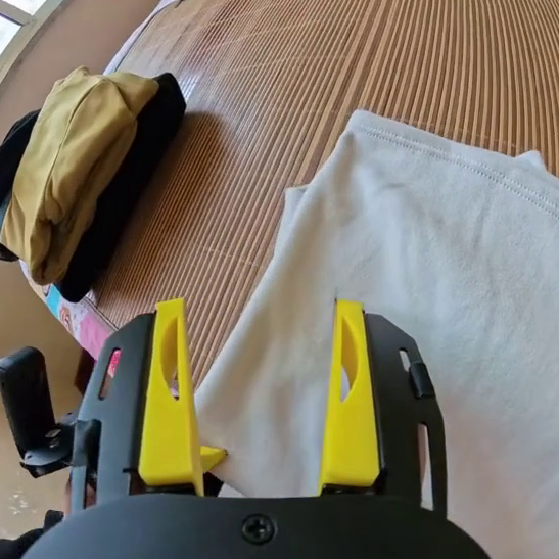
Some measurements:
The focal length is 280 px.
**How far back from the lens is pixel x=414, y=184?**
19.7 centimeters

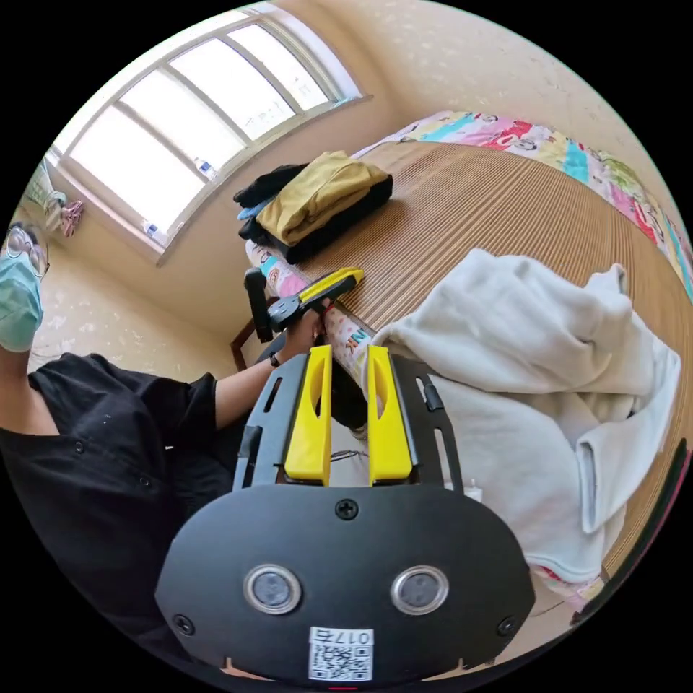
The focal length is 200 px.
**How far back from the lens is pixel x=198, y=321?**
153.5 centimeters

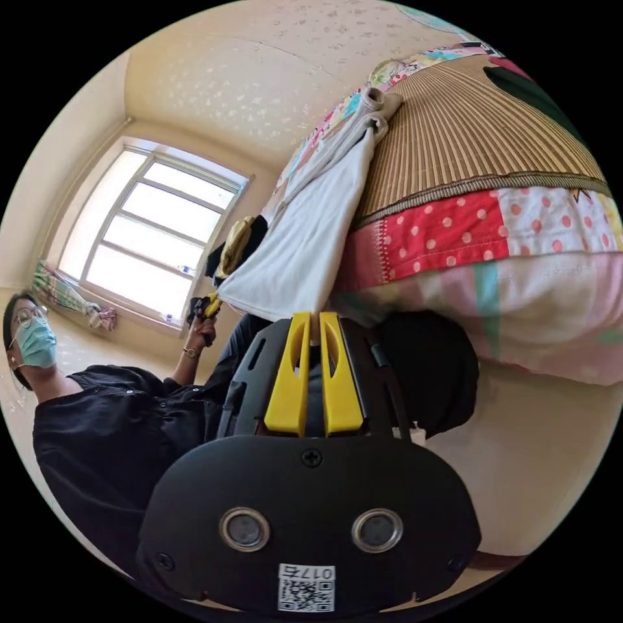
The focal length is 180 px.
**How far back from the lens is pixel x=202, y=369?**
194.9 centimeters

